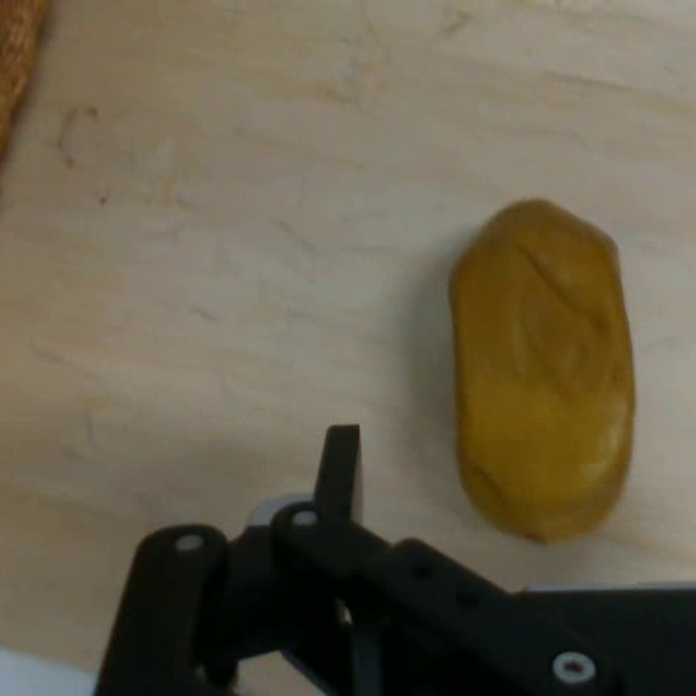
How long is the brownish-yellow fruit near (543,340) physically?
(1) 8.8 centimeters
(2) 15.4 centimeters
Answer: 1
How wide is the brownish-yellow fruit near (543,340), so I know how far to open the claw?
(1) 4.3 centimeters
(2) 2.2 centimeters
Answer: 1
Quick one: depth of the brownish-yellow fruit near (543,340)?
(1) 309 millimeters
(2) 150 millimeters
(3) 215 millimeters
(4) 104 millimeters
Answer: 3
